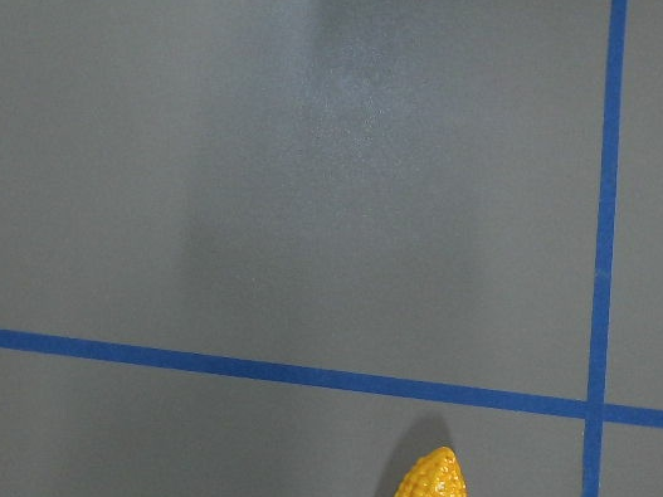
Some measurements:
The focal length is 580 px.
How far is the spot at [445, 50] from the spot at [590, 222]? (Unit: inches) 5.3 inches
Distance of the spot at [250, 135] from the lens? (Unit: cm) 34.4 centimeters
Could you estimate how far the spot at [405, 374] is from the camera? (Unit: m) 0.325 meters
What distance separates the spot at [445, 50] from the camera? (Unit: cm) 35.8 centimeters
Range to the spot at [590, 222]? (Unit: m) 0.344 meters
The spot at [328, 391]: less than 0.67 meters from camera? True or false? True
